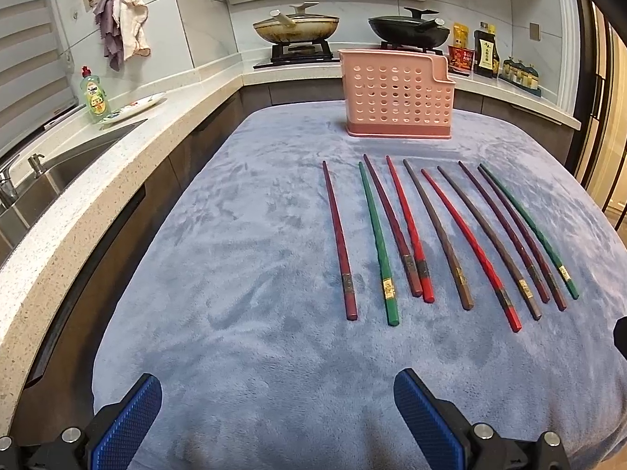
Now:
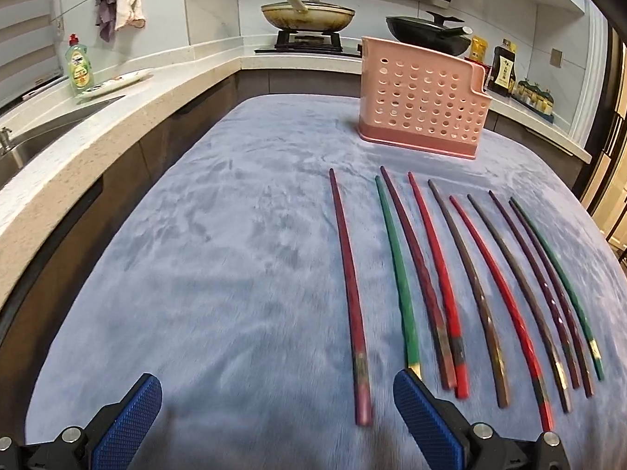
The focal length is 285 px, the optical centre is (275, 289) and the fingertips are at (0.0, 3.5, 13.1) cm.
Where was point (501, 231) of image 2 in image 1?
[466, 190]
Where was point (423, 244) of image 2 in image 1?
[396, 204]
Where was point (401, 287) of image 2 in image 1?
[376, 234]
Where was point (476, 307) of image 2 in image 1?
[439, 243]
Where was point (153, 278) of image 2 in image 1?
[197, 247]
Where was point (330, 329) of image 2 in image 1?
[325, 262]
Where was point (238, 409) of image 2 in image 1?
[264, 315]
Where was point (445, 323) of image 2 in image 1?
[412, 254]
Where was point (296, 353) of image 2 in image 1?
[302, 277]
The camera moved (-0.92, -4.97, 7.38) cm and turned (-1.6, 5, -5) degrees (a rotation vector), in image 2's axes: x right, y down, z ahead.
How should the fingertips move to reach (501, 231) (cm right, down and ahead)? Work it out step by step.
Same point in image 1: (466, 190)
Lens distortion: too large to triangulate
Estimated depth ≈ 21.4 cm
Right of the camera ≈ 22.5 cm
Down from the camera ≈ -5.8 cm
From the fingertips = (right, down, depth) - fingertips = (22.5, -5.8, 21.4) - (0.0, 3.5, 13.1) = (22.5, -9.3, 8.3) cm
If I closed now, would that point be between the fingertips? no
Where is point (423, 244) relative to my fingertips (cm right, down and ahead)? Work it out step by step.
Same point in image 1: (396, 204)
Lens distortion: large, but it mostly cancels out here
Corrected for the turn = (396, 204) rotated by (1.6, -5, 5) degrees = (375, 208)
Disparity in x = 375 - 423 = -48 px
Pixels from centre = 375 - 275 = 100 px
Depth = (focal length * move right - pixels from centre * move ahead) / disparity = (285 * (-0.92) - 100 * 7.38) / (-48) = (-262.2 - 738) / (-48) = -1000.2 / (-48) = 20.8 cm
Right of the camera ≈ 12.1 cm
Down from the camera ≈ -3.7 cm
From the fingertips = (right, down, depth) - fingertips = (12.1, -3.7, 20.8) - (0.0, 3.5, 13.1) = (12.1, -7.2, 7.7) cm
If I closed now, would that point be between the fingertips? no
